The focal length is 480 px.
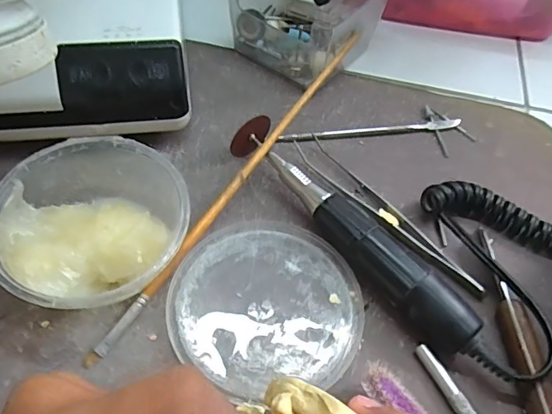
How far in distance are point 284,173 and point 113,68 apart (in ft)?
0.390

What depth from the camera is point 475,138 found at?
1.151 feet

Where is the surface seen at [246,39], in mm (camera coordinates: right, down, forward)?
(-23, -130, 373)

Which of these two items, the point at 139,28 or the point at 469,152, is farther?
the point at 469,152

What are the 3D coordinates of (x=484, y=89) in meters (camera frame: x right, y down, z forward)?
(0.166, -0.094, 0.388)

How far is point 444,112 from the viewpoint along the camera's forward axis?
1.188ft

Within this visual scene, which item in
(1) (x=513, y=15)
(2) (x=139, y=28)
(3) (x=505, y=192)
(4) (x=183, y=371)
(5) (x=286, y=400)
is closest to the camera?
(4) (x=183, y=371)

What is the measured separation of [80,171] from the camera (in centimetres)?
30.2

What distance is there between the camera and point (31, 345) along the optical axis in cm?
24.5

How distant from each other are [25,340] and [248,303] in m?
0.118

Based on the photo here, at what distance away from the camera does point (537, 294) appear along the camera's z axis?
0.285 m

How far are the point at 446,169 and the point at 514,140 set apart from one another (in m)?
0.061

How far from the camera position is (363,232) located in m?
0.269

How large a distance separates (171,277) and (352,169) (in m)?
0.141

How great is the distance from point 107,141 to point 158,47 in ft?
0.209

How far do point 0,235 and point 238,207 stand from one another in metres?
0.133

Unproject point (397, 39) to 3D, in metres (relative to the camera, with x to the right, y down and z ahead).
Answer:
(0.104, -0.143, 0.413)

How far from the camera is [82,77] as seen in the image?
0.904 feet

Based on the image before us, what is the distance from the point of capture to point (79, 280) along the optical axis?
9.70 inches

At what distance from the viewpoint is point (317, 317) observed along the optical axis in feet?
0.865

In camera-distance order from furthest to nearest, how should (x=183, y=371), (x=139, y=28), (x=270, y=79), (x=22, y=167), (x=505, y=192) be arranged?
1. (x=270, y=79)
2. (x=505, y=192)
3. (x=139, y=28)
4. (x=22, y=167)
5. (x=183, y=371)

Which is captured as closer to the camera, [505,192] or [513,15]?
[505,192]

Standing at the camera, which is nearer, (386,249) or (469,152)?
(386,249)
